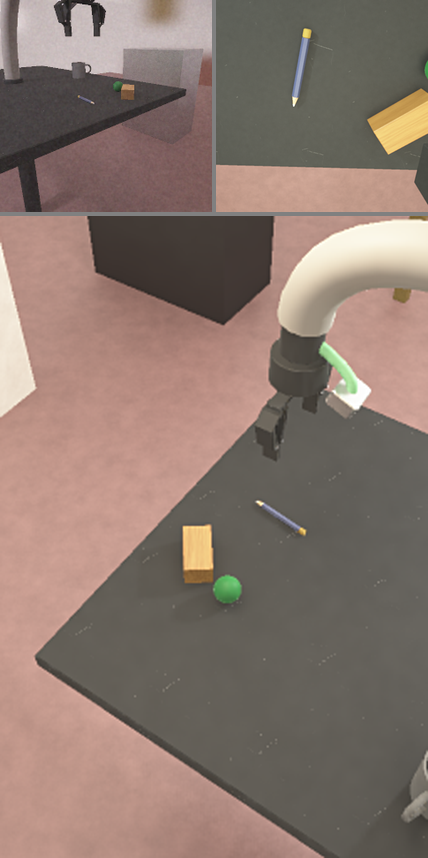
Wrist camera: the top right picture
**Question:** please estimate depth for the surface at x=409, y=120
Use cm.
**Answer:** 28.7 cm

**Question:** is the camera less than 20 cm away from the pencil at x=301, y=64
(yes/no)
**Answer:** No

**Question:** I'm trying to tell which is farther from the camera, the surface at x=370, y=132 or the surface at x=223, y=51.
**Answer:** The surface at x=370, y=132

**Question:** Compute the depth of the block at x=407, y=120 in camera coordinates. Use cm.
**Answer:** 28.7 cm

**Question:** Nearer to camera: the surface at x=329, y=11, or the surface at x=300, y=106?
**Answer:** The surface at x=329, y=11

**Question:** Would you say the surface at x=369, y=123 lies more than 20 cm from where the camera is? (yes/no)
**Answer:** Yes

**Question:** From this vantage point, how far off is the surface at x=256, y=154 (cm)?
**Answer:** 33.4 cm

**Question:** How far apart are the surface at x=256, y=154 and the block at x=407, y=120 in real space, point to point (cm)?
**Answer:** 21.3 cm

